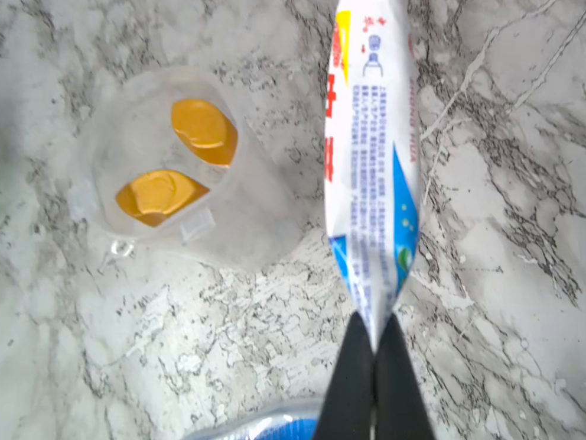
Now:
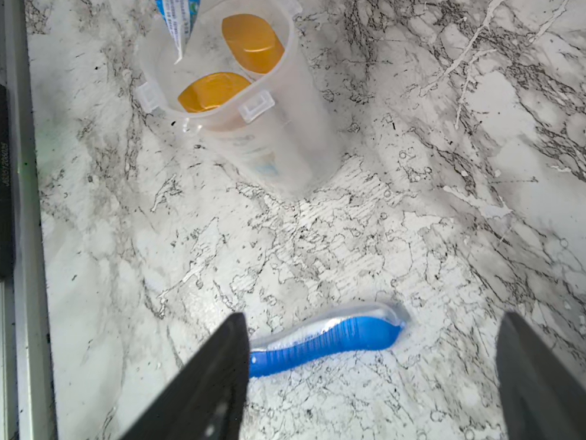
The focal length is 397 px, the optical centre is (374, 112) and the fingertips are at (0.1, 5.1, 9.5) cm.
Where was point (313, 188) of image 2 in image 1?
[271, 260]
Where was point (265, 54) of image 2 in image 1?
[215, 150]
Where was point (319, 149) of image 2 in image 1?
[280, 218]
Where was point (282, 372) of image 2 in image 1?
out of view
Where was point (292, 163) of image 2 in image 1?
[246, 241]
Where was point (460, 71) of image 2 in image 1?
[433, 140]
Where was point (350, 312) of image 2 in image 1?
[297, 409]
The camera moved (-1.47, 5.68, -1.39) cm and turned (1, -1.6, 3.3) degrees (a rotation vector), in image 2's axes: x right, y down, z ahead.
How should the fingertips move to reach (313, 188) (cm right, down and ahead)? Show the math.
Same point in image 1: (271, 260)
Lens distortion: small
With the camera's turn undone = (271, 260) rotated by (-1, 1.6, -3.3) degrees = (291, 272)
Shift in y = 272 - 188 = 84 px
Pixels from centre = 272 - 112 = 160 px
Depth = (focal length · move down - pixels from centre · move ahead) / shift = (397 · 5.68 - 160 · (-1.39)) / 84 = (2254.96 - (-222.4)) / 84 = 2477.36 / 84 = 29.5 cm
Right of the camera ≈ -4.5 cm
Down from the camera ≈ 5.2 cm
From the fingertips = (right, down, depth) - fingertips = (-4.5, 5.2, 29.5) - (0.1, 5.1, 9.5) = (-4.6, 0.1, 20.0) cm
Between the fingers? no
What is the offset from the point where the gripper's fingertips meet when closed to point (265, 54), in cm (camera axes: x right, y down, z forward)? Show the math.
Same point in image 1: (215, 150)
Lens distortion: small
With the camera's turn undone = (215, 150) rotated by (-1, 1.6, -3.3) degrees = (230, 165)
Shift in y = 165 - 54 = 111 px
Pixels from centre = 165 - 112 = 53 px
Depth = (focal length · move down - pixels from centre · move ahead) / shift = (397 · 5.68 - 53 · (-1.39)) / 111 = (2254.96 - (-73.67)) / 111 = 2328.63 / 111 = 21.0 cm
Right of the camera ≈ -5.7 cm
Down from the camera ≈ -2.9 cm
From the fingertips = (right, down, depth) - fingertips = (-5.7, -2.9, 21.0) - (0.1, 5.1, 9.5) = (-5.8, -8.0, 11.5) cm
Between the fingers? no
